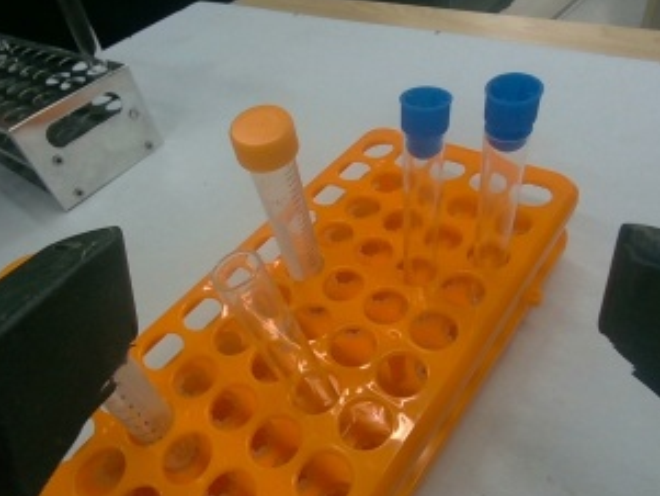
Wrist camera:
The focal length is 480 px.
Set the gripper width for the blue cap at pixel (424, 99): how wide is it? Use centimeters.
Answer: 1.4cm
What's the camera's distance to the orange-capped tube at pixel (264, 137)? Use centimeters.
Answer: 14.8cm
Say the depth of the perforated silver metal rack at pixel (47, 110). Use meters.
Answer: 0.336m
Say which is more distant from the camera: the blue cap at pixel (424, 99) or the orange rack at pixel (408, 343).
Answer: The orange rack
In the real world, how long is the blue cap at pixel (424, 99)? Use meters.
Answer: 0.022m
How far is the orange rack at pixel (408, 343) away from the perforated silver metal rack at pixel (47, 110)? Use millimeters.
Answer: 309mm
